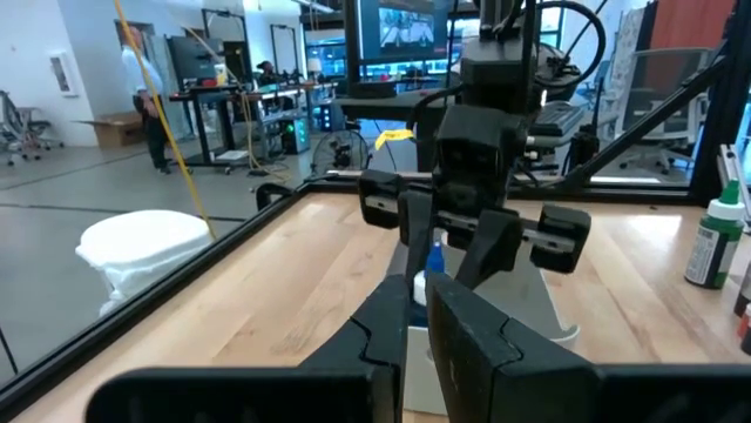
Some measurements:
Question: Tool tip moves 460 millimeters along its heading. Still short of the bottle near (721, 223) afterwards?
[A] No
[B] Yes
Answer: [A] No

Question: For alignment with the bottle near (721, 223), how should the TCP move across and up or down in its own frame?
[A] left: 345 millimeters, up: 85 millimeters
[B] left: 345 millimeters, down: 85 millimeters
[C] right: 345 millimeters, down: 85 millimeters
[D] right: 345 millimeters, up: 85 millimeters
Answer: [C] right: 345 millimeters, down: 85 millimeters

